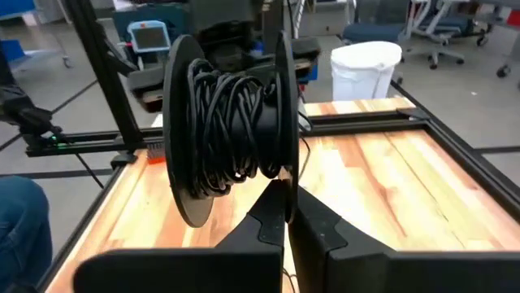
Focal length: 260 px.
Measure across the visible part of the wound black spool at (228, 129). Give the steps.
Actual size ≈ 4.7 cm
Edges: (164, 132), (297, 127)
Size in the image = √((297 - 164)² + (132 - 127)²) = 133 px
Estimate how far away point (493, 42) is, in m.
3.427
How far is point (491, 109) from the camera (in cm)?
213.3
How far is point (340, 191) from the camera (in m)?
0.494
